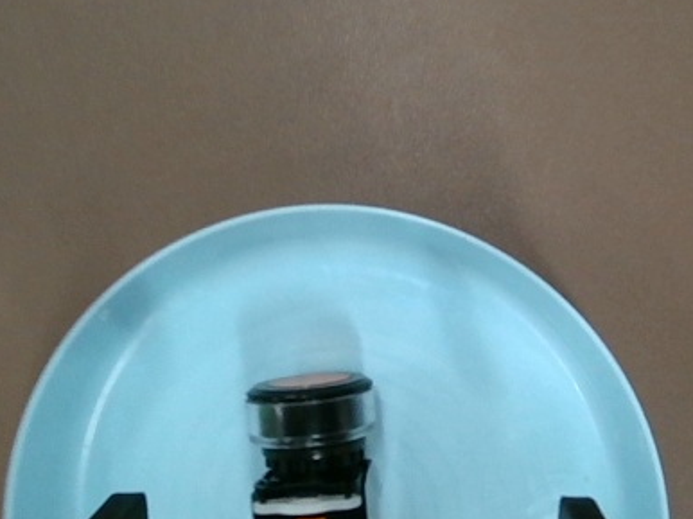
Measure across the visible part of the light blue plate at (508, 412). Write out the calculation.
True span ≈ 17.9 cm
Edge pixels: (15, 449), (654, 449)
Apparent span = 654 - 15 = 639 px
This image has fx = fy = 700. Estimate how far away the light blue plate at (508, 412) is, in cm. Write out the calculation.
Depth = focal length * true span / apparent span = 700 * 17.9 / 639 = 19.6 cm
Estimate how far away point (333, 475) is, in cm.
17.9
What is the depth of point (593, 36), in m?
0.207
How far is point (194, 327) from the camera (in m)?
0.207
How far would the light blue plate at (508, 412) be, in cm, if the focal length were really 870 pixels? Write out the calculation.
Depth = focal length * true span / apparent span = 870 * 17.9 / 639 = 24.4 cm
